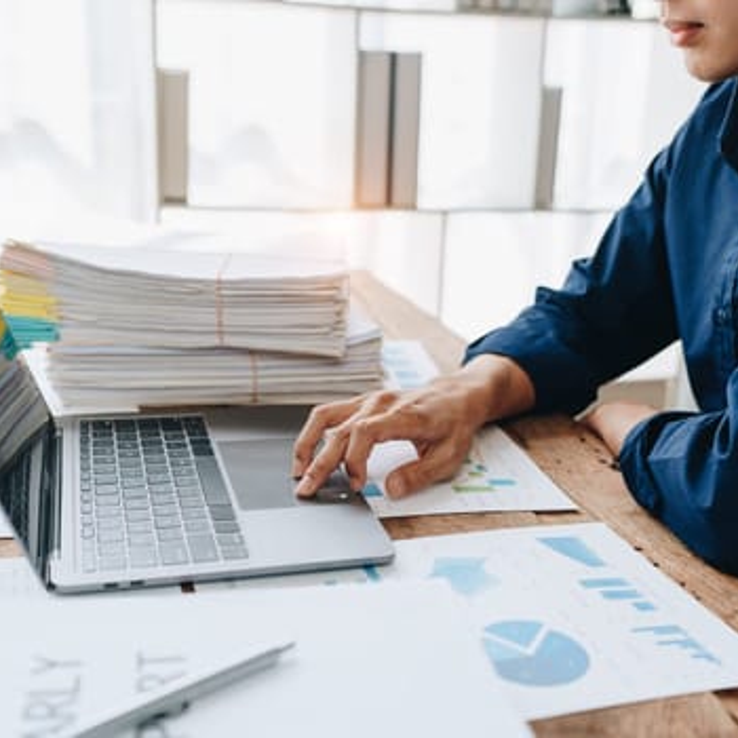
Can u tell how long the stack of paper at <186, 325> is Maybe 28 centimetres.
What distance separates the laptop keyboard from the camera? About 103 centimetres.
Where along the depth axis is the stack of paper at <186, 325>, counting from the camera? That's 121 centimetres.
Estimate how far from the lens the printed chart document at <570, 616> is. Roughly 91 centimetres from the viewpoint.
